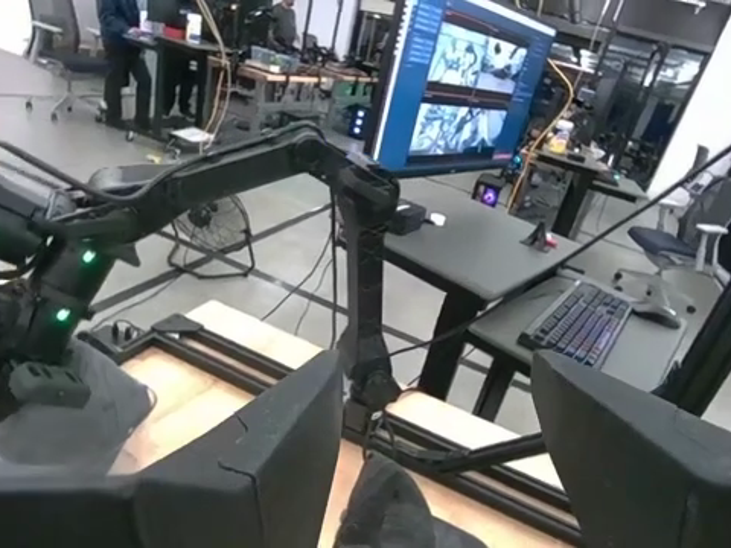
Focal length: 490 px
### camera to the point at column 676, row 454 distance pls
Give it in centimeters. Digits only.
5.8

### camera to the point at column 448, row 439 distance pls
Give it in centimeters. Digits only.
78.2

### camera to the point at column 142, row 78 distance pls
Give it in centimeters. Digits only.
457.6

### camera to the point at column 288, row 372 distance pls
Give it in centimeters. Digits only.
83.2

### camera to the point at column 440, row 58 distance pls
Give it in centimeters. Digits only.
102.8

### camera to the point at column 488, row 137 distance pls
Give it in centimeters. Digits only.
136.3

